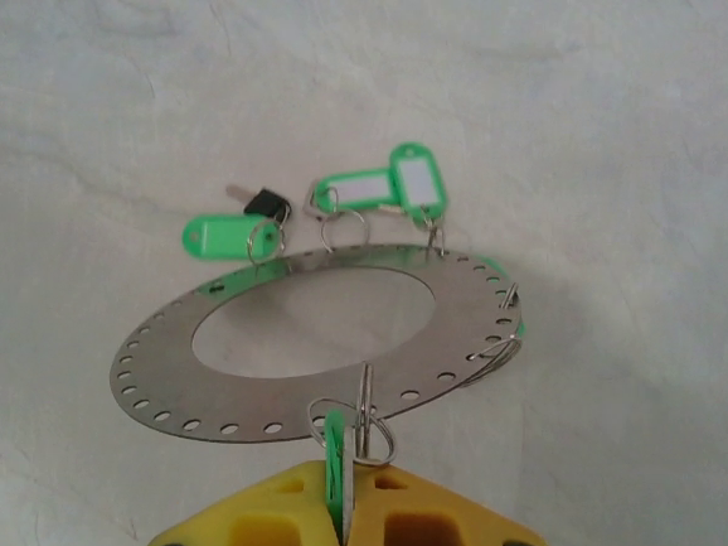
If you use the green-tagged key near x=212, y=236 as a reference, is the green tag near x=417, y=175 on the left or the right in the photo? Return JSON.
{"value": "right"}
For the round metal plate near x=176, y=396 to end up horizontally centred in the image, which way sideways does it need to move? Return JSON.
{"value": "right"}
For the round metal plate near x=176, y=396 to reach the green-tagged key, which vertical direction in the image does it need to move? Return JSON.
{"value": "up"}
Up or down: where is the green tag in the image relative to the round metal plate near x=176, y=396? Return JSON.
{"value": "up"}
relative to the camera, is the green tag farther or closer than the round metal plate near x=176, y=396? Return JSON.
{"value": "farther"}
For grasp planning: is the width of the green tag more than 1 centimetre? Return JSON.
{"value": true}
Based on the image, is the green-tagged key more than 5 centimetres across? Return JSON.
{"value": false}
